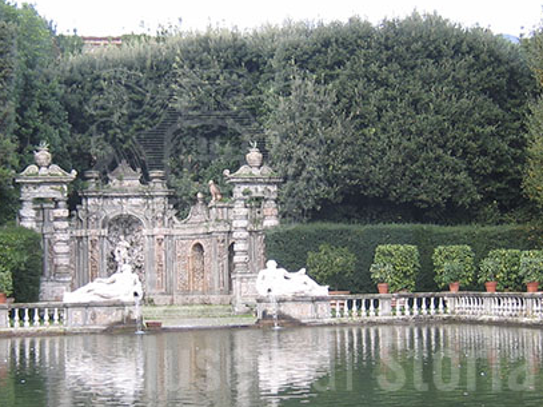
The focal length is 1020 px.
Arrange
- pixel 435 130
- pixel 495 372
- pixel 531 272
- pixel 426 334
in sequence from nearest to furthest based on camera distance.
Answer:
1. pixel 495 372
2. pixel 426 334
3. pixel 531 272
4. pixel 435 130

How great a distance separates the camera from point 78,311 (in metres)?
23.5

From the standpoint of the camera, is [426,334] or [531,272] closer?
[426,334]

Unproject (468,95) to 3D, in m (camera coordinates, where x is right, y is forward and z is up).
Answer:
(5.85, 30.59, 3.19)

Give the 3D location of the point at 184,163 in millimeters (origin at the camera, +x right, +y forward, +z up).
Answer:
(-2878, 33881, 1320)

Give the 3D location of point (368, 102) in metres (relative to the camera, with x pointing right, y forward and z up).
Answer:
(2.84, 30.00, 2.94)

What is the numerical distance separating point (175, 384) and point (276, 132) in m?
18.6

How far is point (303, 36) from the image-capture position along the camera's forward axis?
31653 mm

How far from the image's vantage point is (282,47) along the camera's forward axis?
31.4m

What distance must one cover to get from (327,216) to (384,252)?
140 inches

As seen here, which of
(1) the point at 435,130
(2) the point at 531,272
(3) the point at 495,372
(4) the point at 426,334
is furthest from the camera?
(1) the point at 435,130

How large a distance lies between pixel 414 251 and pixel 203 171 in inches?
351

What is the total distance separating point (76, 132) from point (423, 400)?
2578 cm

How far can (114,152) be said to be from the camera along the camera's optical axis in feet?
112

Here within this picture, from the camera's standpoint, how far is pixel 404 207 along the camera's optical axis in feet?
102

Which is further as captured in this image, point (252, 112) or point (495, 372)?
point (252, 112)

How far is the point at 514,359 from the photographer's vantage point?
582 inches

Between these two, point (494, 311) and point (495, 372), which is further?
point (494, 311)

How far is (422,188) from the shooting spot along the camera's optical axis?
29860 mm

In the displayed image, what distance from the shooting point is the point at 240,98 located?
3348 centimetres

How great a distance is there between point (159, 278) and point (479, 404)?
22.2m

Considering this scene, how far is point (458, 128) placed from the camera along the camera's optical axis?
30.2 m

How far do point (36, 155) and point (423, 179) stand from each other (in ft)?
36.4
